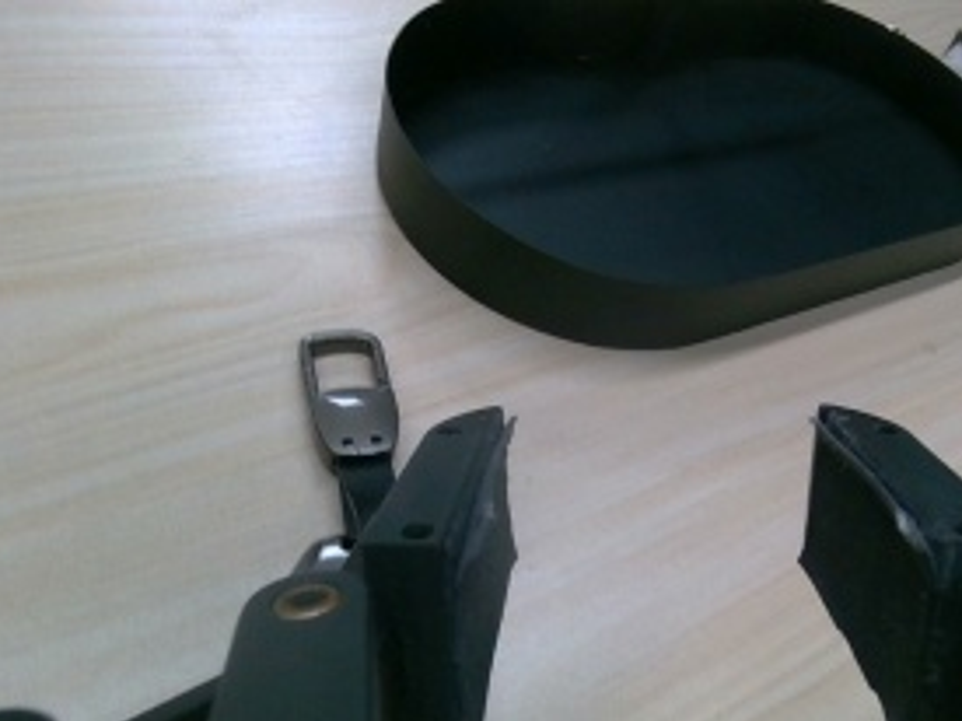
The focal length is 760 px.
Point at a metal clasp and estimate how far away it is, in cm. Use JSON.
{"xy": [355, 411], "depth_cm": 18.6}
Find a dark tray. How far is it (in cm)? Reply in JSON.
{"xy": [676, 166], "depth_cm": 30.1}
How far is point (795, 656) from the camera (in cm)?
19.3
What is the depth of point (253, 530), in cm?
17.0
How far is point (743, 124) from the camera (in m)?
0.335
